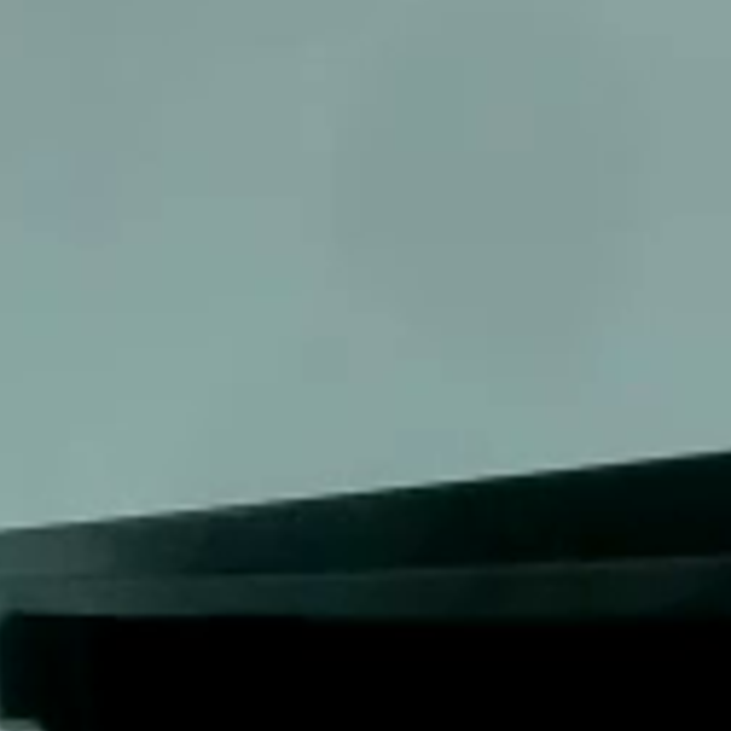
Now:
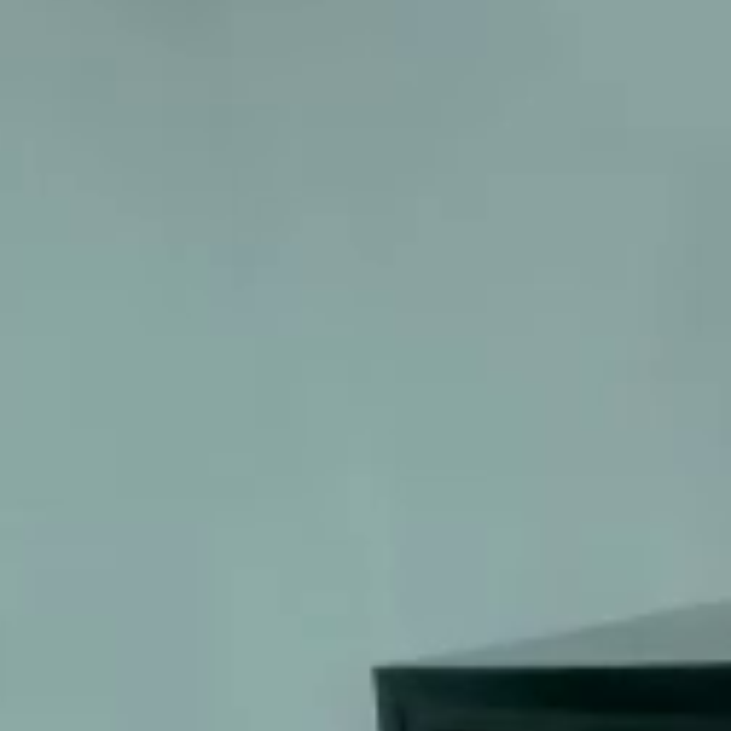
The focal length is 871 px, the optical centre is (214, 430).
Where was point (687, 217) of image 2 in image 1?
[397, 83]
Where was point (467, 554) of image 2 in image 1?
[164, 452]
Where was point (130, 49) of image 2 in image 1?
out of view
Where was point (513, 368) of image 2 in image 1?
[214, 250]
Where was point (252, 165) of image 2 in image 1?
out of view
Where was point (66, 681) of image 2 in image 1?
out of view
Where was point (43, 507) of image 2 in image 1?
out of view
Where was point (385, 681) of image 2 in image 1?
out of view
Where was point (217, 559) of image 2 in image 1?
out of view
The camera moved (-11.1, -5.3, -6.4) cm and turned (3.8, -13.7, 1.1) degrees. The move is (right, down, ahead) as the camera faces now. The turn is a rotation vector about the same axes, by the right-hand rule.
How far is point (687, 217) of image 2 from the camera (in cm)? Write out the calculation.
Match in image 1: (397, 83)
Lens distortion: too large to triangulate
Depth by eye ≈ 68.2 cm
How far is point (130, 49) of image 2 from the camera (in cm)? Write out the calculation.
Match in image 1: out of view, so can't triangulate
Depth by eye ≈ 117.8 cm
